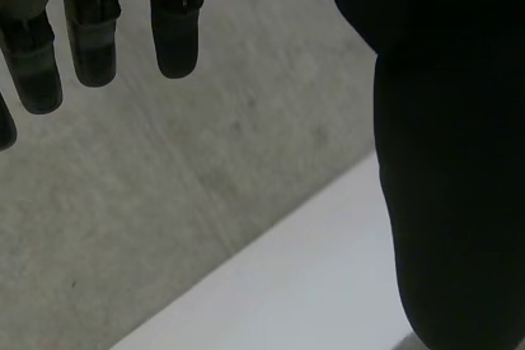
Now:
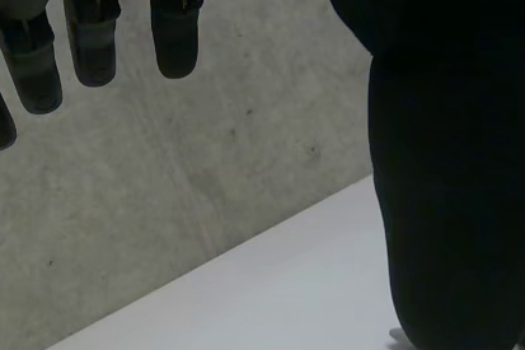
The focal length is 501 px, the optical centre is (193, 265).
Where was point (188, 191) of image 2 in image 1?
[200, 192]
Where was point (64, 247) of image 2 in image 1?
[85, 266]
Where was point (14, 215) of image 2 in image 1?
[31, 242]
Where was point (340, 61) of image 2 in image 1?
[334, 37]
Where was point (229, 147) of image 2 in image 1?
[235, 141]
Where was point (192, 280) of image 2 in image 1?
[217, 281]
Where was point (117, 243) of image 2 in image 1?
[137, 255]
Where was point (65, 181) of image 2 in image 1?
[77, 200]
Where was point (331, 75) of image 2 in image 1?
[327, 53]
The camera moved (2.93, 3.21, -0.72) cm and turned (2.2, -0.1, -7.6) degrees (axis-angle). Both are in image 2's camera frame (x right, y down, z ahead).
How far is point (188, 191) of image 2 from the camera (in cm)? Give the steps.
In image 1: (200, 192)
Lens distortion: small
Without the rotation = (200, 192) rotated by (-2.2, 0.1, 7.6) degrees = (209, 213)
Disparity in y = 213 − 191 = 22 px
Pixels from centre = 213 − 265 = -52 px
Depth = (focal length × move down − pixels from centre × move ahead) / disparity = (501 × 3.21 − (-52) × (-0.72)) / 22 = (1608.21 − 37.44) / 22 = 1570.77 / 22 = 71.4 cm
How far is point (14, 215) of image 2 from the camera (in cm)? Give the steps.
In image 1: (31, 242)
Lens distortion: small
Without the rotation = (31, 242) rotated by (-2.2, 0.1, 7.6) degrees = (35, 240)
Disparity in y = 240 − 215 = 25 px
Pixels from centre = 240 − 265 = -25 px
Depth = (focal length × move down − pixels from centre × move ahead) / disparity = (501 × 3.21 − (-25) × (-0.72)) / 25 = (1608.21 − 18) / 25 = 1590.21 / 25 = 63.6 cm
